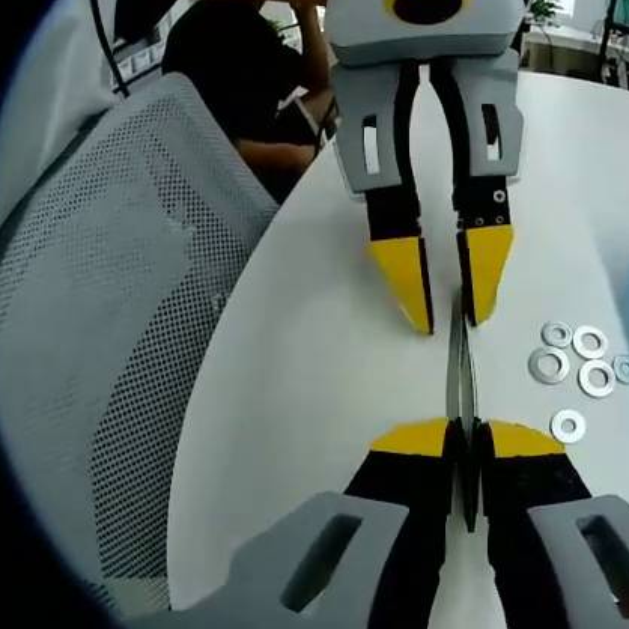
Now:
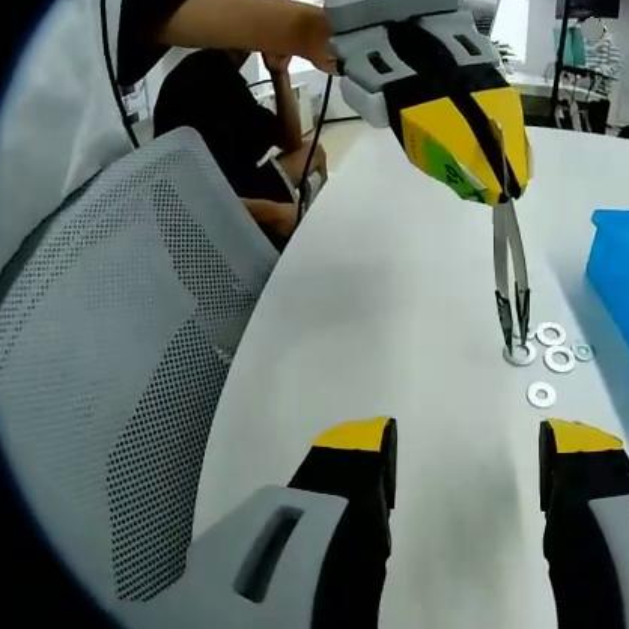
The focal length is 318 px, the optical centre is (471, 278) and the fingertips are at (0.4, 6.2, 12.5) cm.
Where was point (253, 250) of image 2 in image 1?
[247, 206]
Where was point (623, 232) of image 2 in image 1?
out of view
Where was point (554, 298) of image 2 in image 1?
[599, 295]
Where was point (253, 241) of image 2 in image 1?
[247, 195]
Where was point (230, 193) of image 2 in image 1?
[225, 144]
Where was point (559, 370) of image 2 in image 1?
[594, 394]
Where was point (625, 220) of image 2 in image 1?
out of view
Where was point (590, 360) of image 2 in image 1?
out of view
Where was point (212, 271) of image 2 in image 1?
[201, 232]
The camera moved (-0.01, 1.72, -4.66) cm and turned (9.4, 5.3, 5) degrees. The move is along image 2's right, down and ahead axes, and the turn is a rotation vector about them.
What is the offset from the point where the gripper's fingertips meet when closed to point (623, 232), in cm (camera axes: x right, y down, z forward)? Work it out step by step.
Same point in image 1: out of view, so can't triangulate
Estimated depth ≈ 23.1 cm
Right of the camera ≈ 12.2 cm
Down from the camera ≈ -3.7 cm
From the fingertips = (right, down, depth) - fingertips = (12.2, -3.7, 23.1) - (0.4, 6.2, 12.5) = (11.8, -9.9, 10.6) cm
Between the fingers? no
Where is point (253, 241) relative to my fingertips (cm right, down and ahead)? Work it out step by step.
Same point in image 1: (247, 195)
Lens distortion: too large to triangulate
Estimated depth ≈ 22.7 cm
Right of the camera ≈ -18.8 cm
Down from the camera ≈ -3.2 cm
From the fingertips = (right, down, depth) - fingertips = (-18.8, -3.2, 22.7) - (0.4, 6.2, 12.5) = (-19.2, -9.4, 10.2) cm
Between the fingers? no
